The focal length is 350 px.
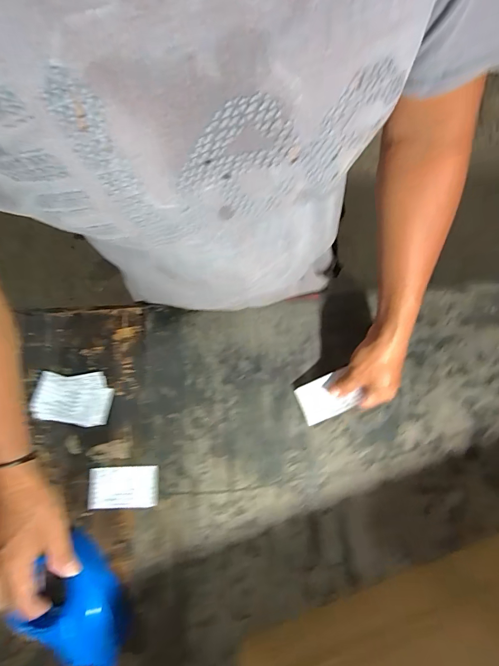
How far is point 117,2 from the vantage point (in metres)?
0.139

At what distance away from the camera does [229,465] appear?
50.3 cm

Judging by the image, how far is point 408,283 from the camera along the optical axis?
39.0cm

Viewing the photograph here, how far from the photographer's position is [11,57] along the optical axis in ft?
0.474

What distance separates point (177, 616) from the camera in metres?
0.460

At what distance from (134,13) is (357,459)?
519 mm

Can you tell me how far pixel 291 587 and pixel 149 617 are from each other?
0.626 feet

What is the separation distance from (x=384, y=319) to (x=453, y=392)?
0.692 ft

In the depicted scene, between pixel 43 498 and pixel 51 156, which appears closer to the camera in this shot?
pixel 51 156

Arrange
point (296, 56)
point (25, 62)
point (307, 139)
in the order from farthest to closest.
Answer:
1. point (307, 139)
2. point (296, 56)
3. point (25, 62)

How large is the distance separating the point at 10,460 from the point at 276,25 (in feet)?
1.363

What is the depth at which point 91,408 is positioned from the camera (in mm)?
514

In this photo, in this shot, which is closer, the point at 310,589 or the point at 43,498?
the point at 43,498

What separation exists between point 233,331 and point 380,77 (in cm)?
38.8

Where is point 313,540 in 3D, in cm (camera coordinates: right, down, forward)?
(8.8, 28.4, 48.4)

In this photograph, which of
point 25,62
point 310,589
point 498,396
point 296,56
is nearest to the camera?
point 25,62

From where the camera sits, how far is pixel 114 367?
1.747ft

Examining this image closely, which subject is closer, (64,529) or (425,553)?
(64,529)

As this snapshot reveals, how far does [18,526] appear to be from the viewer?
1.141 ft

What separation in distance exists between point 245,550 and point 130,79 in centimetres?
52.2

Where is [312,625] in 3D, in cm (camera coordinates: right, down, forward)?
(7.7, 35.5, 43.0)

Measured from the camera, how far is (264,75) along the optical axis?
173 mm

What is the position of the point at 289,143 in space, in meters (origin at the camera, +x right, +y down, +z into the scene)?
(0.023, -0.112, 0.208)
